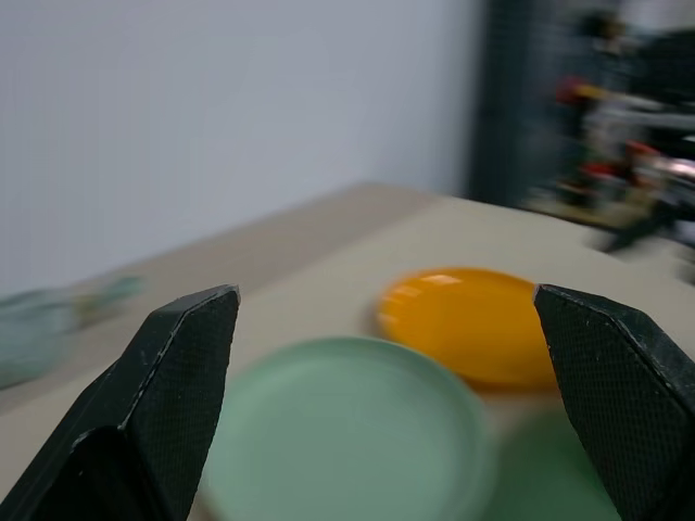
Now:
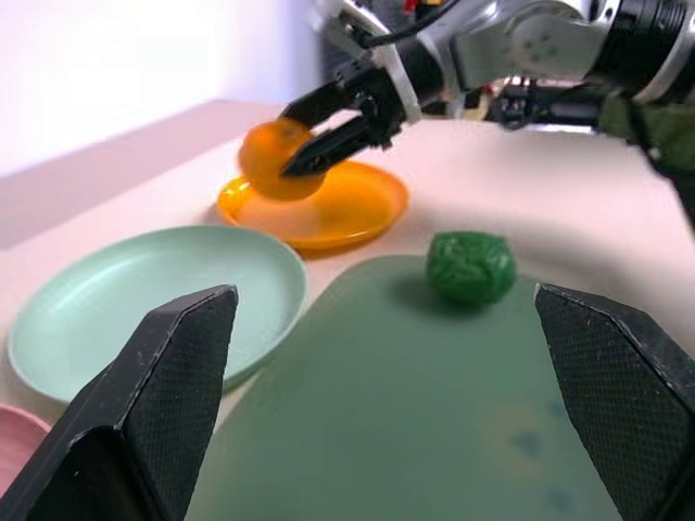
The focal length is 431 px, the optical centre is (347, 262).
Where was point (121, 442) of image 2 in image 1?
on the gripper
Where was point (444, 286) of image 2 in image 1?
hidden
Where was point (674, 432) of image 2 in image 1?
on the gripper
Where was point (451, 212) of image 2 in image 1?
hidden
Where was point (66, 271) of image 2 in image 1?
hidden
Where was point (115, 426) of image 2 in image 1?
on the gripper
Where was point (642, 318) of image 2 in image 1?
on the gripper
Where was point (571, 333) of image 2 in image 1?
on the gripper
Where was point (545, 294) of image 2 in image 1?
on the gripper
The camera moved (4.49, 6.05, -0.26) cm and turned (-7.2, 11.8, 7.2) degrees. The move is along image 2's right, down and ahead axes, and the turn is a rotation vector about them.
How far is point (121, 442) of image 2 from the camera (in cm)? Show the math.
In image 1: it moves with the camera, so can't triangulate
Depth ≈ 5.7 cm
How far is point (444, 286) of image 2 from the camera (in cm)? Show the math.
In image 1: hidden, so can't triangulate
Depth ≈ 30.0 cm
